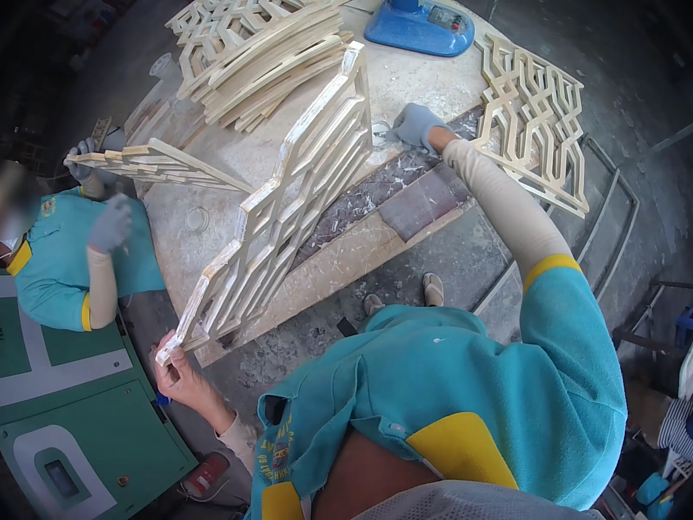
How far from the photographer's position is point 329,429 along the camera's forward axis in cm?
18.5

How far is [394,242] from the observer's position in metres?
0.521

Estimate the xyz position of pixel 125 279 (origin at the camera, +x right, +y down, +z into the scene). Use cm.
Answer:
(-64.2, 5.3, 57.5)

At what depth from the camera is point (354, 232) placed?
1.806 feet

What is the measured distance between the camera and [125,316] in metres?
1.810

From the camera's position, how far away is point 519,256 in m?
0.298

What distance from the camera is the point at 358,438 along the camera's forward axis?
0.601 feet

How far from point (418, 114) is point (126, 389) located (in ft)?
7.308

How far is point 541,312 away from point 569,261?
0.078 meters

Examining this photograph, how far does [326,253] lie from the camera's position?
22.00 inches

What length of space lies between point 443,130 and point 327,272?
0.352 m

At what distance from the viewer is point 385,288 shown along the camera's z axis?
1371mm

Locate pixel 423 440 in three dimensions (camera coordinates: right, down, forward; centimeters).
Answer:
(4.7, 11.1, 13.1)

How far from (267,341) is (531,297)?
1.504 m

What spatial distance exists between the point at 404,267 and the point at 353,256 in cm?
86.8

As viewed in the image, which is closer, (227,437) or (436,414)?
(436,414)

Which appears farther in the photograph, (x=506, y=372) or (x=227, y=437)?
(x=227, y=437)

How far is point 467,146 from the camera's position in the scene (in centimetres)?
32.8

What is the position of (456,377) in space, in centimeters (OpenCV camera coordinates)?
(9.2, 9.8, 19.3)

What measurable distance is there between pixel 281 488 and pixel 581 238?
1774 mm
